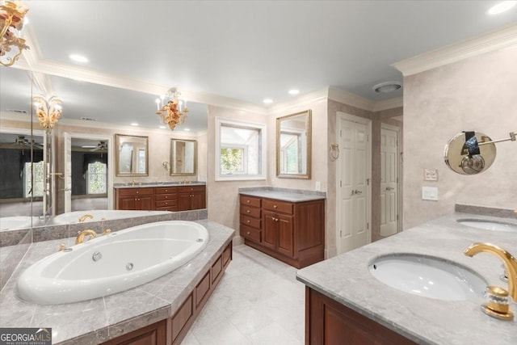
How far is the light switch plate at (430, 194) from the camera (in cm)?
224.6
